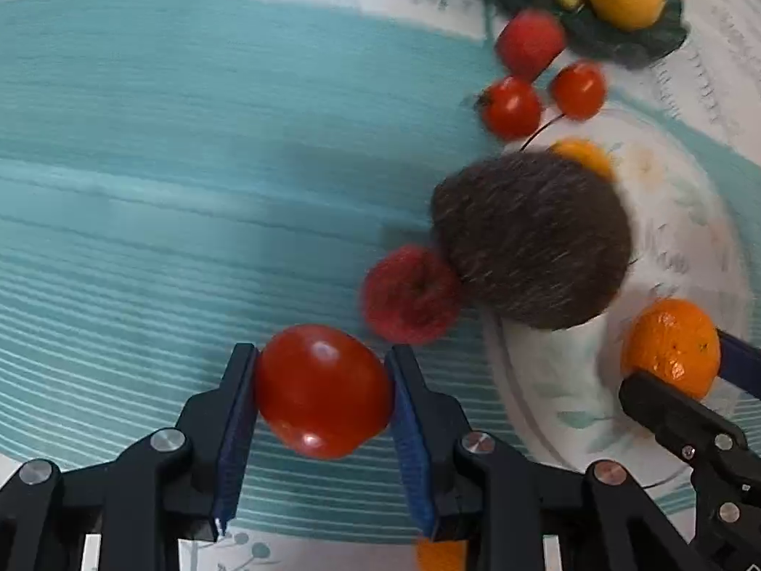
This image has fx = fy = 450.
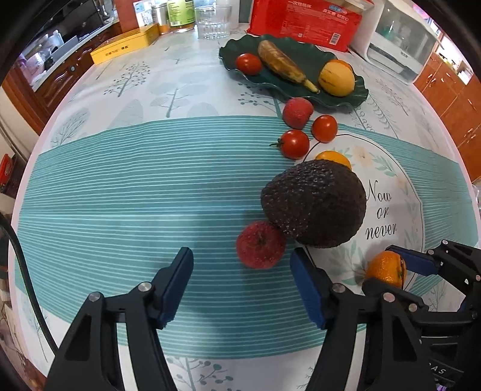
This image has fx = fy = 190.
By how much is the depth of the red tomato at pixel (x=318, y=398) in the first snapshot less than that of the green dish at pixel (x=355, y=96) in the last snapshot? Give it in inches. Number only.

3.9

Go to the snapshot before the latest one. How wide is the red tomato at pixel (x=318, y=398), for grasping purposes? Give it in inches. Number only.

1.2

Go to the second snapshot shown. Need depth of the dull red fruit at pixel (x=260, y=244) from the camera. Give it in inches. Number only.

4.4

